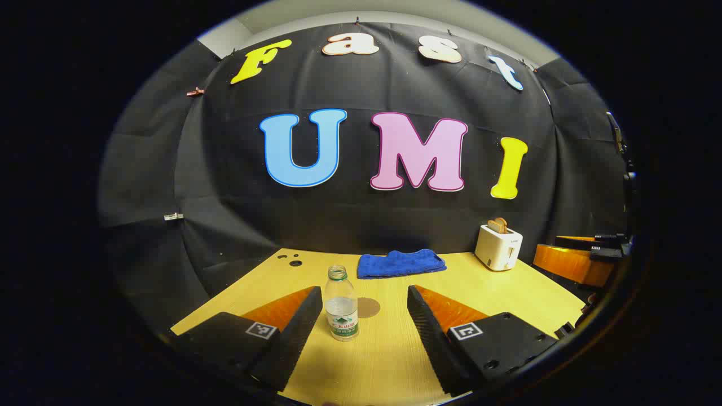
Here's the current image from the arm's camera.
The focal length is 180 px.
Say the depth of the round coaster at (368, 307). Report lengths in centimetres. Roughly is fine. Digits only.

41

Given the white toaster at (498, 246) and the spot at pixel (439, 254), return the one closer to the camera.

white toaster at (498, 246)

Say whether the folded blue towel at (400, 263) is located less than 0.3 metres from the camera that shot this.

no

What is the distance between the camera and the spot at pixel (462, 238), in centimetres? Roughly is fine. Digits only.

67

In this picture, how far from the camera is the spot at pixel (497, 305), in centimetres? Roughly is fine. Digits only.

33

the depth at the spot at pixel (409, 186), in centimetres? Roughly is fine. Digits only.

62

